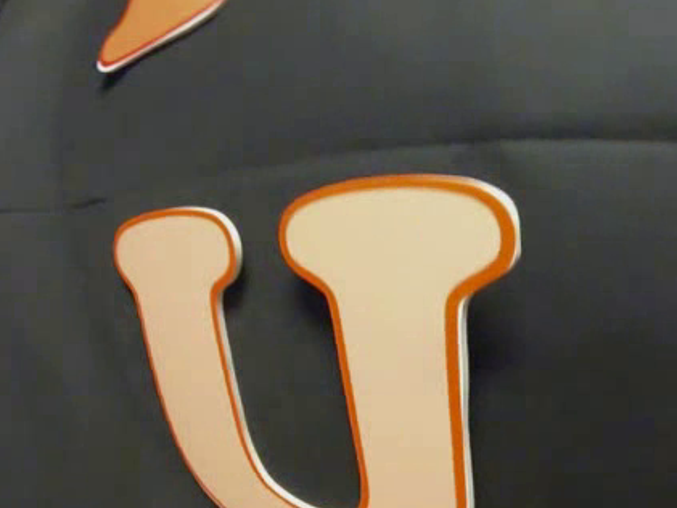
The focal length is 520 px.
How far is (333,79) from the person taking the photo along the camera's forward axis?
0.995 feet

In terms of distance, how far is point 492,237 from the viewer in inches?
8.68

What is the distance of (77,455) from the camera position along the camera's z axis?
42.0 cm

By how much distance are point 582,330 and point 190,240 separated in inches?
10.08

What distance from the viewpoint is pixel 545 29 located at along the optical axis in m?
0.24

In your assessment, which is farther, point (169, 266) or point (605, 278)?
point (169, 266)

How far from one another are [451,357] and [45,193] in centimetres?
42.6

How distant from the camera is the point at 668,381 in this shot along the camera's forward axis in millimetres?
207

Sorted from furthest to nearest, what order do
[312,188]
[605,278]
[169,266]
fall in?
[169,266]
[312,188]
[605,278]

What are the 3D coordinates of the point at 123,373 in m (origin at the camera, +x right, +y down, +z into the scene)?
(-0.192, 0.107, 0.410)

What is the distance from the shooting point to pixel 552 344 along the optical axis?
236mm

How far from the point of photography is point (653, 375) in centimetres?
21.1

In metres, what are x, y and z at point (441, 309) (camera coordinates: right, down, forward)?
(0.048, 0.029, 0.237)

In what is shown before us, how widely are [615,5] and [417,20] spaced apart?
11.3cm

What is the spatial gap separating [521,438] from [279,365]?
0.515 feet

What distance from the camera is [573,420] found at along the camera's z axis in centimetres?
23.1

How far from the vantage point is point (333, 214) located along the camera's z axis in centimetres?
26.4

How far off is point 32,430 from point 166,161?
0.33m

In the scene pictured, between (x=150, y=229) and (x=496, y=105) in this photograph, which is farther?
(x=150, y=229)

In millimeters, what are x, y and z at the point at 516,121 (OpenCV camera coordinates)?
(87, -80, 246)

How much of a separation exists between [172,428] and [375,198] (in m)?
0.28

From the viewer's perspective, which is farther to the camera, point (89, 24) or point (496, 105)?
point (89, 24)

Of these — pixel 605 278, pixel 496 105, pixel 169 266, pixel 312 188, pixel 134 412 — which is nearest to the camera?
pixel 605 278
